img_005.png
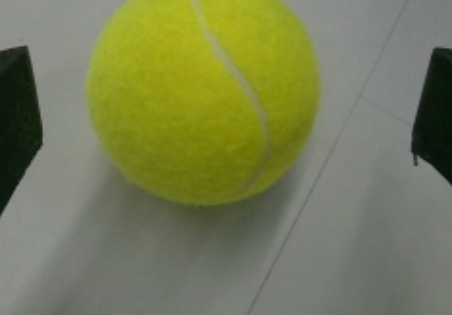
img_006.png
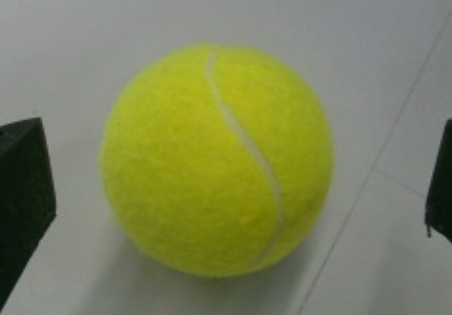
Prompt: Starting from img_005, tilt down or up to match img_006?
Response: Up

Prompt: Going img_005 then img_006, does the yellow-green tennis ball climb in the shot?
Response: No

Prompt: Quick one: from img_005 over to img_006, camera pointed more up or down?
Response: Up

